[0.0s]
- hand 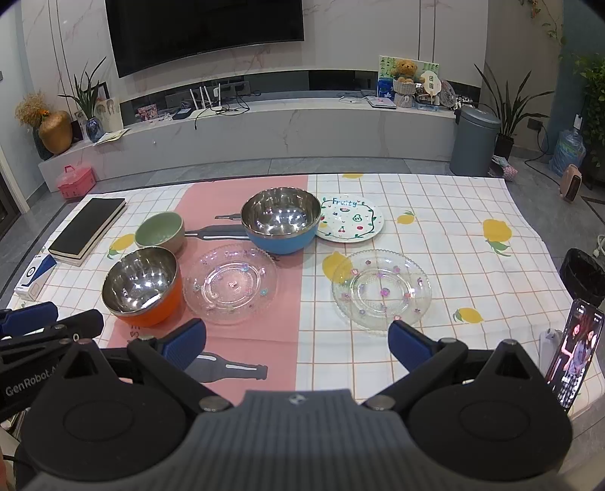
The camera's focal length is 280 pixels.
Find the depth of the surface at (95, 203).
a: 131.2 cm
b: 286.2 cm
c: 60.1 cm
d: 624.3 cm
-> c
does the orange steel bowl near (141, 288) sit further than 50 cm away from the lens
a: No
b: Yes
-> a
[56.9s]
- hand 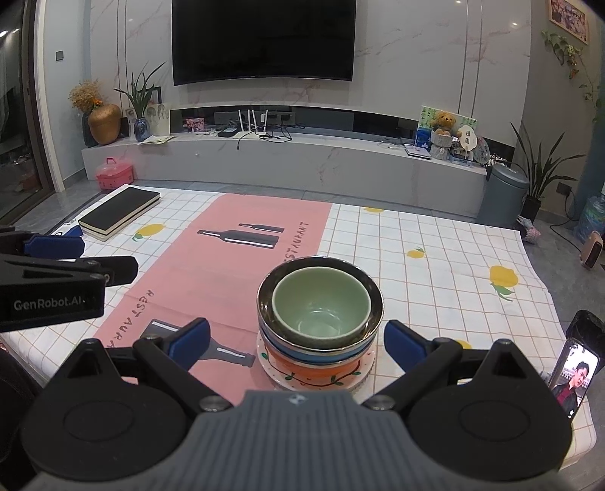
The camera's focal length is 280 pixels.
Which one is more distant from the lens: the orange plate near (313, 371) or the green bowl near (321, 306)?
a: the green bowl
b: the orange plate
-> a
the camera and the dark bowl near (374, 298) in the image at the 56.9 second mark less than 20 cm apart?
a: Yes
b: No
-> b
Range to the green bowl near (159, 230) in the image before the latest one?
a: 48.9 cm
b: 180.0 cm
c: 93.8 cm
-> a
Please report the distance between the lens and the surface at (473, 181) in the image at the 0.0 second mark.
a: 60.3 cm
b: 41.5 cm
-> a
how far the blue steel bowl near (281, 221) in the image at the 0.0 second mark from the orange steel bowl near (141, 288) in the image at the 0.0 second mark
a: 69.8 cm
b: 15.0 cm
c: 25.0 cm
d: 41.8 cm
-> c
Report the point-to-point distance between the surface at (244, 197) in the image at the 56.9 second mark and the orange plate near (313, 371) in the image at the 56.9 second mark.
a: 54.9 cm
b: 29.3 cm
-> a
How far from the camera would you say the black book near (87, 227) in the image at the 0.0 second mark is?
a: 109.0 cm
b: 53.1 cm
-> b
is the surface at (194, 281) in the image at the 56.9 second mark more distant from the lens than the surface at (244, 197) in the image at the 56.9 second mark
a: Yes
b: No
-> b
